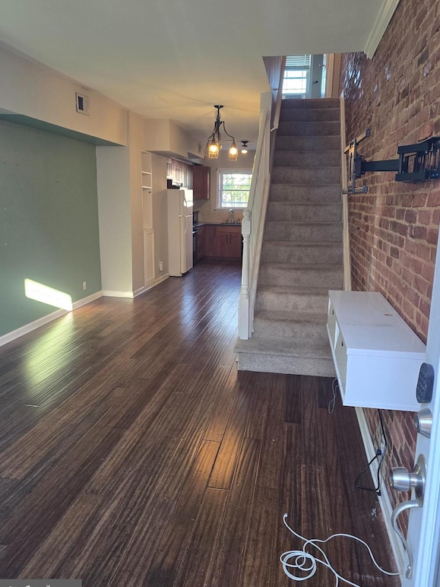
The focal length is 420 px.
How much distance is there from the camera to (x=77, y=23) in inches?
112

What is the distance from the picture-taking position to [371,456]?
2.39 m

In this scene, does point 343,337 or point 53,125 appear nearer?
point 343,337

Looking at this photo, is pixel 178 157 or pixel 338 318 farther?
pixel 178 157

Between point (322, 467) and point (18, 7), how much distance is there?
3365mm

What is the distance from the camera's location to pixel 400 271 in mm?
2019

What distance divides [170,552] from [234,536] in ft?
0.94

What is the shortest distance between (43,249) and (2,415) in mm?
2379

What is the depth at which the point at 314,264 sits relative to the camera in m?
4.37

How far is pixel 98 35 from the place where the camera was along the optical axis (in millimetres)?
3031

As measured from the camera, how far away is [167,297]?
20.4 feet

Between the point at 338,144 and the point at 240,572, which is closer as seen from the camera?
the point at 240,572

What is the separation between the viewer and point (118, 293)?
20.4 ft

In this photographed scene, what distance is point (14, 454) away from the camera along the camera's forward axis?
243 cm

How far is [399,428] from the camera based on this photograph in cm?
188

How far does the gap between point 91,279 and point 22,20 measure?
354 cm

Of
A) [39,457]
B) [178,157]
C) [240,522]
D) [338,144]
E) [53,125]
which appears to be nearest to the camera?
[240,522]

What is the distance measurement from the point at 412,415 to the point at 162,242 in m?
6.13

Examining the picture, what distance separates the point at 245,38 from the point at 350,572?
3.32m

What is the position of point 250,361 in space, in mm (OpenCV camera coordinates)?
(262, 585, 3624)

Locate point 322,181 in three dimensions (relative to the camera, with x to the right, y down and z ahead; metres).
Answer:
(1.23, -1.35, 5.03)

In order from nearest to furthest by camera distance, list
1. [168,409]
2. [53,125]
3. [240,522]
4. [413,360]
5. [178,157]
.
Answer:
[413,360] < [240,522] < [168,409] < [53,125] < [178,157]

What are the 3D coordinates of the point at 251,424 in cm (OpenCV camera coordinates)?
(21, 87, 280)
